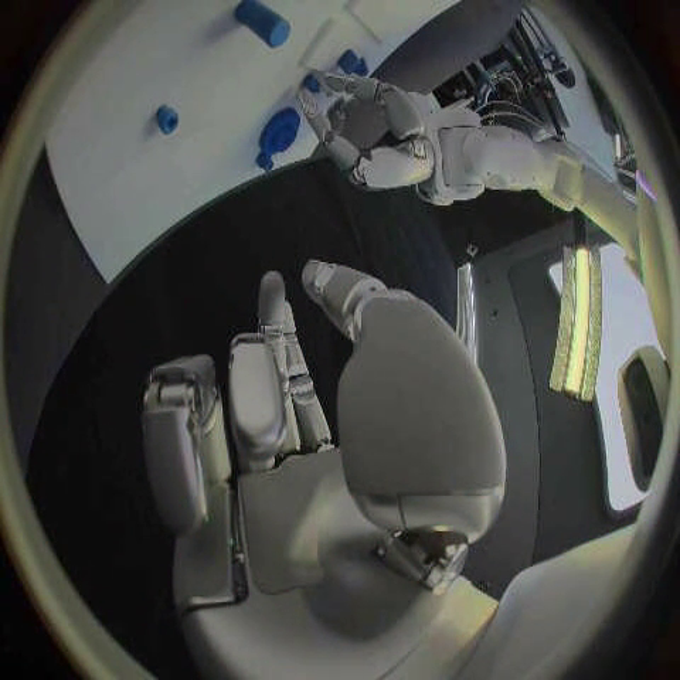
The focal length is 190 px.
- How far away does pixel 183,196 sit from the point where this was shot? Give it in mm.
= 151
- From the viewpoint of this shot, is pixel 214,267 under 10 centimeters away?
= no
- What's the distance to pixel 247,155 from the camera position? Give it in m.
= 0.190
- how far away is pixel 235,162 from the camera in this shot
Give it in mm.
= 185
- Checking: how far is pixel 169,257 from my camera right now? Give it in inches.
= 7.0
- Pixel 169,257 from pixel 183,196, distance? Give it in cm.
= 6.5
